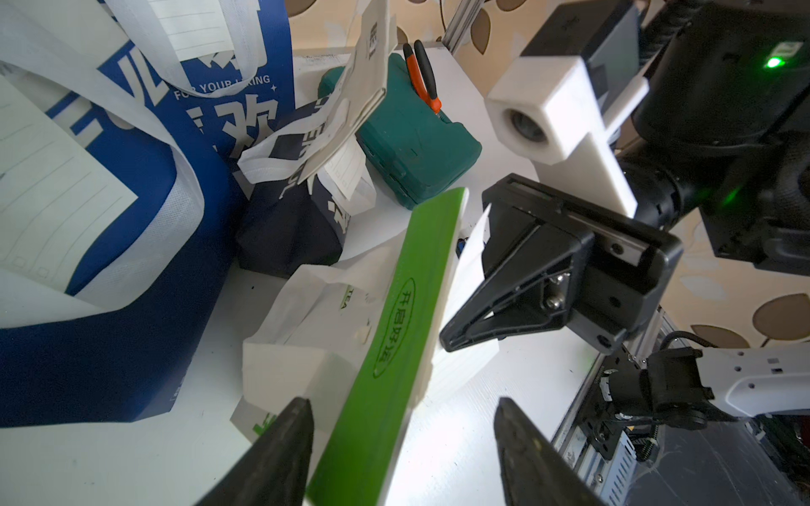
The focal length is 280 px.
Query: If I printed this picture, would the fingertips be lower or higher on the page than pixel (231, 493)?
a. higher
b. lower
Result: a
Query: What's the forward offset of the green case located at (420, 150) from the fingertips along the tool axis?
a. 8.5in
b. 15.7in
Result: b
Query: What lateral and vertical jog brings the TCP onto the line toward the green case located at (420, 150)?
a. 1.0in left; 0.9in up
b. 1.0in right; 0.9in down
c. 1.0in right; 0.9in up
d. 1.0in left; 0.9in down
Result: c
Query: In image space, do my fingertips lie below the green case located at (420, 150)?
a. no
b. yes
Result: b
